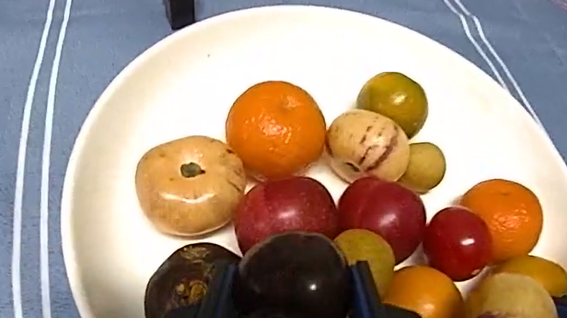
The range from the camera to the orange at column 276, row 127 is 19cm.
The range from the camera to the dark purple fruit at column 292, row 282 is 11cm.
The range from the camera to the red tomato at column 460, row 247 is 17cm.
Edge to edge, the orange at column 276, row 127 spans 4cm.
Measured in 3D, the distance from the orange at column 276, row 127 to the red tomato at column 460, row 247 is 9cm.
